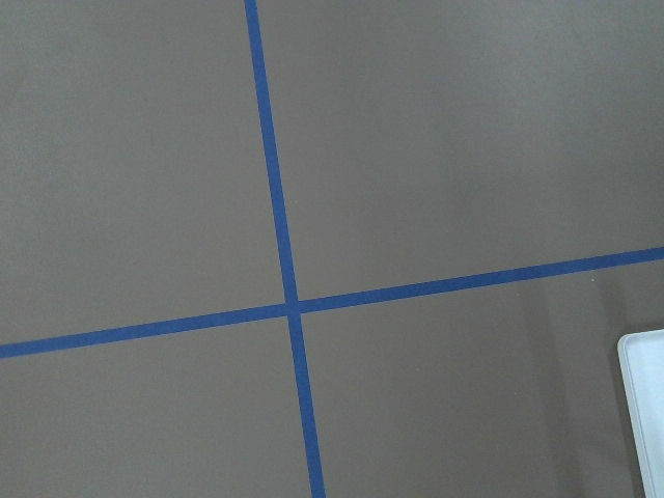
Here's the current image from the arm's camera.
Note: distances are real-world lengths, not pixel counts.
[INFO] pixel (16,298) → pixel (585,146) length: 468 millimetres
[INFO] camera-to-pixel (173,467) distance: 354 millimetres
[INFO] 3D dist pixel (333,156) to pixel (173,467): 266 millimetres
